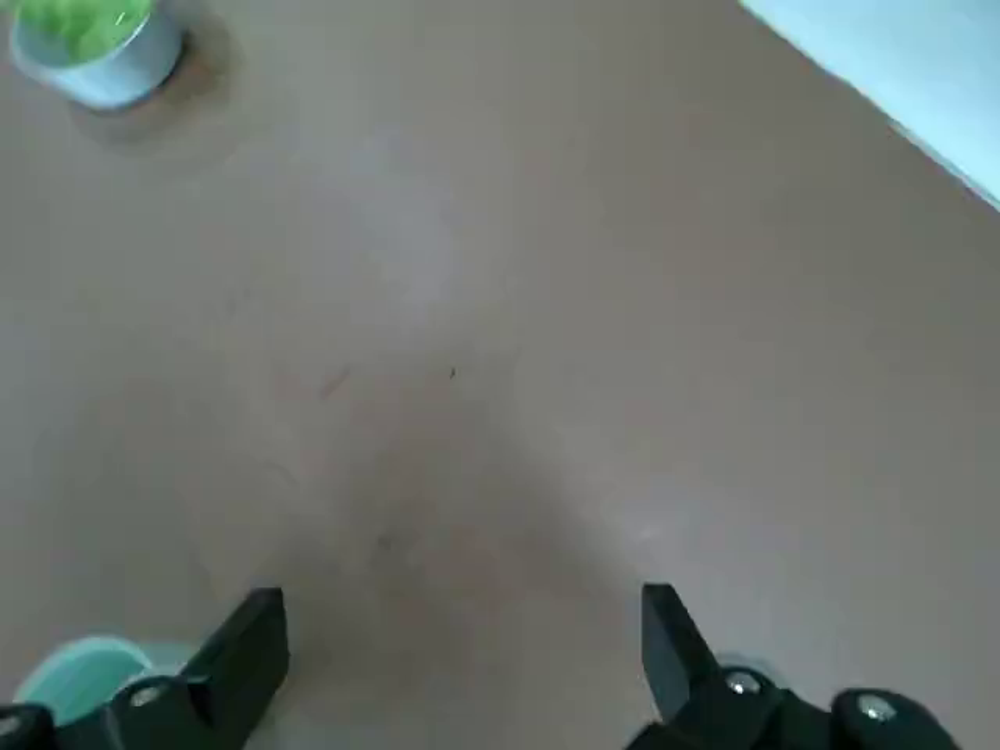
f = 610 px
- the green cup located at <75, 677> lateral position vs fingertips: 7.1 in left
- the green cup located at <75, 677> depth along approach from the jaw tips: 4.0 in
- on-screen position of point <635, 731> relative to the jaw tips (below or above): below
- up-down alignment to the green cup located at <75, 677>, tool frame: 3.6 in down
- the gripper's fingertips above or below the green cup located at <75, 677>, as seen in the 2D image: above
